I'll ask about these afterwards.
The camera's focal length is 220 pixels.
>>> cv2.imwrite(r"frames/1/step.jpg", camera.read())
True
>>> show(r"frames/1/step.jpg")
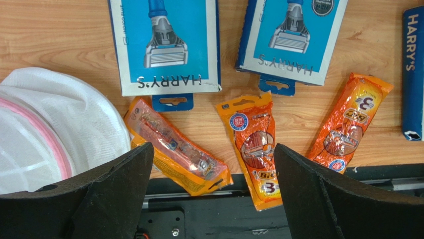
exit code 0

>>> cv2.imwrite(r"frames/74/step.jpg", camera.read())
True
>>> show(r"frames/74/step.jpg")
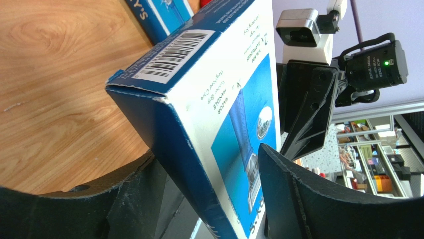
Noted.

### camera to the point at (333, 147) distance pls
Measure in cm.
235.7 cm

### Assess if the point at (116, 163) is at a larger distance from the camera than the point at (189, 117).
yes

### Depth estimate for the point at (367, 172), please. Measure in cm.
384.8 cm

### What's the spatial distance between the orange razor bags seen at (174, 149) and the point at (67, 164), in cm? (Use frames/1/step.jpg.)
11.7 cm

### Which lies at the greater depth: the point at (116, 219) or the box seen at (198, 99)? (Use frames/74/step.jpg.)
the box seen at (198, 99)

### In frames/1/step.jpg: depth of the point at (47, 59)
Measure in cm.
25.9 cm

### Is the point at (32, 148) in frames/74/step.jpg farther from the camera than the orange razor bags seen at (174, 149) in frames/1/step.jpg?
no

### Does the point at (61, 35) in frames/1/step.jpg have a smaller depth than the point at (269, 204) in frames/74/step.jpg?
no

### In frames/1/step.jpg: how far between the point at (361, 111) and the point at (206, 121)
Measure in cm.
22.3 cm

